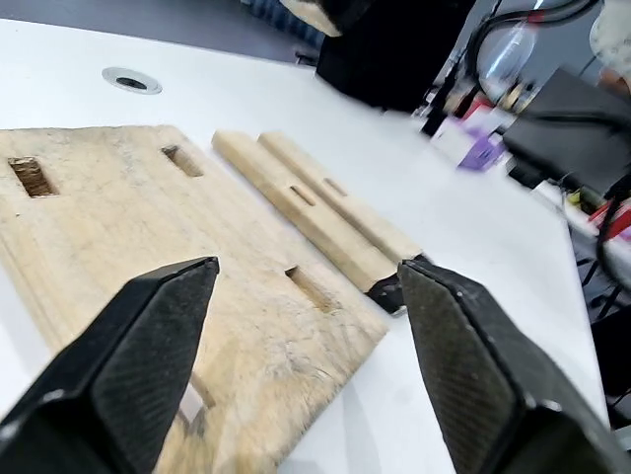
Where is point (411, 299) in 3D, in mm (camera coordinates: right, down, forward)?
(28, 14, 87)

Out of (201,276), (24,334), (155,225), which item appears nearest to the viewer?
(201,276)

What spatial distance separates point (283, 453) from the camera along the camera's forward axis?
116 millimetres

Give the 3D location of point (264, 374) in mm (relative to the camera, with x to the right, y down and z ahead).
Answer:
(-23, 55, 136)

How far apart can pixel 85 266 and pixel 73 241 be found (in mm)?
17

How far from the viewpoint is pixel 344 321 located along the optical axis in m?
0.177

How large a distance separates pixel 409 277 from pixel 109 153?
21.2 cm

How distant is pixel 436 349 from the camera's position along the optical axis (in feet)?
0.235

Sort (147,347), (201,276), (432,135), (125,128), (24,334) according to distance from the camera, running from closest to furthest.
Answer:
1. (147,347)
2. (201,276)
3. (24,334)
4. (125,128)
5. (432,135)

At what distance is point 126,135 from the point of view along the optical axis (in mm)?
220

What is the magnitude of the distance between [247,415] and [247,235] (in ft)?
0.358

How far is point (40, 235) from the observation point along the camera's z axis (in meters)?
0.140

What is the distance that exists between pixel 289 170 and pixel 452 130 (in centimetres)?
48.4

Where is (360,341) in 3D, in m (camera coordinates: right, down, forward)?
(0.026, 0.051, 0.171)

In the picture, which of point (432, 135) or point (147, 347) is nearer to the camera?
point (147, 347)

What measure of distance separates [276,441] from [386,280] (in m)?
0.139

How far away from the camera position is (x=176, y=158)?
23.4 cm

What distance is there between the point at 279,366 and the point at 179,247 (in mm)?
86

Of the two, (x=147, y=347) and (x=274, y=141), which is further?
(x=274, y=141)

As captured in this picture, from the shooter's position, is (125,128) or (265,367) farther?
(125,128)

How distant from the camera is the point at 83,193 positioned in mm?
168

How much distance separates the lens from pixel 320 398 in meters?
0.138

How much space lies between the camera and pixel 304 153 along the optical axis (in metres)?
0.332
